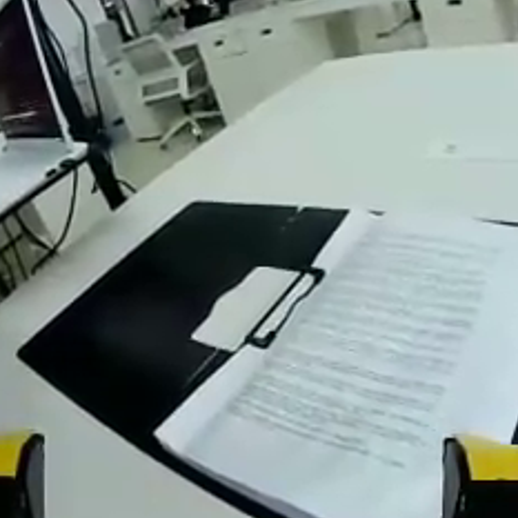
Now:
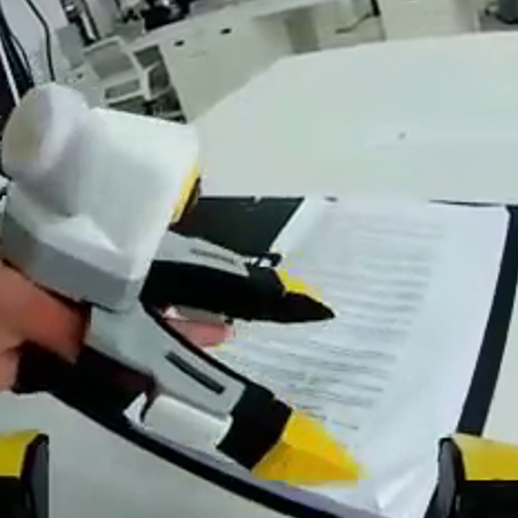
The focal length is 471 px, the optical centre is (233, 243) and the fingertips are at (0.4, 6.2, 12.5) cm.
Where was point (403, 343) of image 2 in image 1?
[451, 374]
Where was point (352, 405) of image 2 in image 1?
[396, 440]
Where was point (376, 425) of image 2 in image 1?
[422, 463]
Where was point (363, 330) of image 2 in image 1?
[410, 358]
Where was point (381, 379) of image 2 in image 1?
[427, 412]
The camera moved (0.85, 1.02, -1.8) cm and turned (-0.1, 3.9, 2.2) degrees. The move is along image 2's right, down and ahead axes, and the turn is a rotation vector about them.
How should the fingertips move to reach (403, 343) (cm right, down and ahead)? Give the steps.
Same point in image 1: (451, 374)
Lens distortion: too large to triangulate
Depth by eye ≈ 29.4 cm
Right of the camera ≈ 11.3 cm
Down from the camera ≈ 6.7 cm
Offset = (right, down, depth) - fingertips = (11.3, 6.7, 29.4) - (0.4, 6.2, 12.5) = (10.9, 0.5, 16.9) cm
Would the fingertips close on that exact spot? no
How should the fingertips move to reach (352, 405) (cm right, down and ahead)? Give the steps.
Same point in image 1: (396, 440)
Lens distortion: too large to triangulate
Depth by eye ≈ 26.6 cm
Right of the camera ≈ 7.1 cm
Down from the camera ≈ 9.8 cm
Offset = (right, down, depth) - fingertips = (7.1, 9.8, 26.6) - (0.4, 6.2, 12.5) = (6.7, 3.6, 14.1) cm
Would the fingertips close on that exact spot? no
